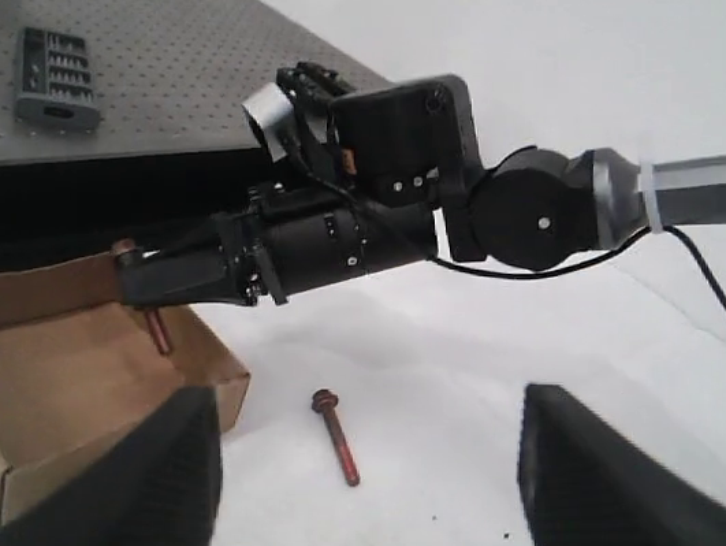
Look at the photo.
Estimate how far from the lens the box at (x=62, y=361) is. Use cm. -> 45.2
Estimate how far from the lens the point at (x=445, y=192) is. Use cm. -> 36.3
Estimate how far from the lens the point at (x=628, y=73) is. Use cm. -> 78.5
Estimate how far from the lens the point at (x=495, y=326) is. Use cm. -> 66.0
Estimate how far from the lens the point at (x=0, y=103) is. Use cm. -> 59.3
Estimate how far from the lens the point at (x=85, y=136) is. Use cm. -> 59.8
